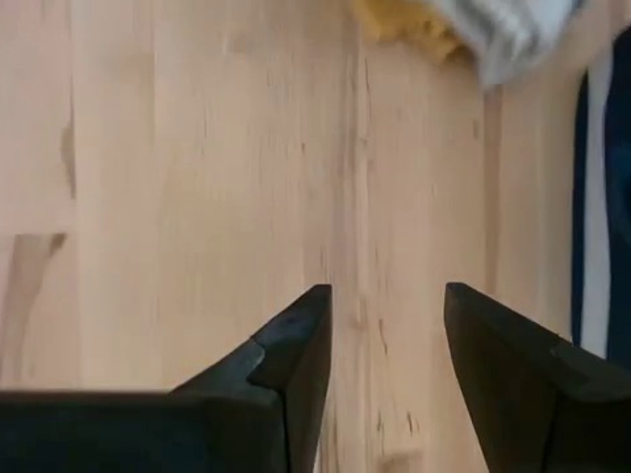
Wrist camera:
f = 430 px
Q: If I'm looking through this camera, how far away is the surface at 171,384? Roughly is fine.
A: 26 cm
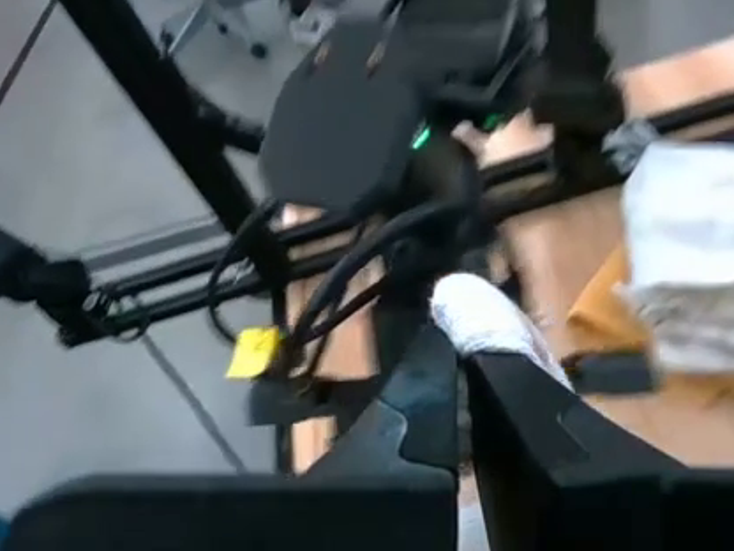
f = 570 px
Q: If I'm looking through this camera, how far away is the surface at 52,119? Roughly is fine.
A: 260 cm
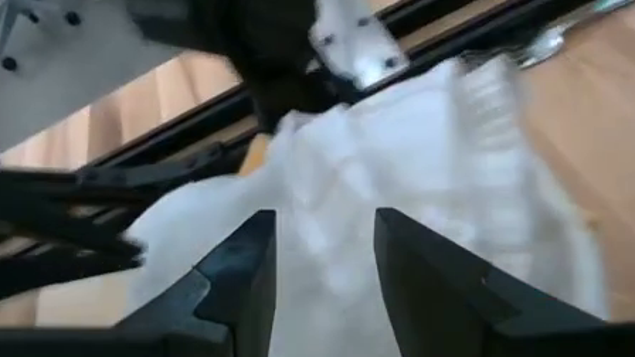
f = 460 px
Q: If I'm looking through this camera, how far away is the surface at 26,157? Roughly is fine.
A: 47 cm
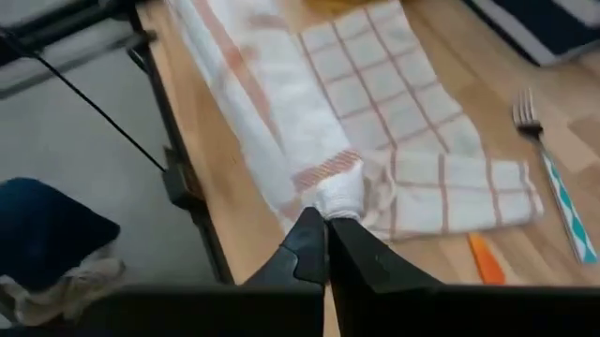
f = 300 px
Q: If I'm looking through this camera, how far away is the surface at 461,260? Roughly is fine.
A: 33 cm
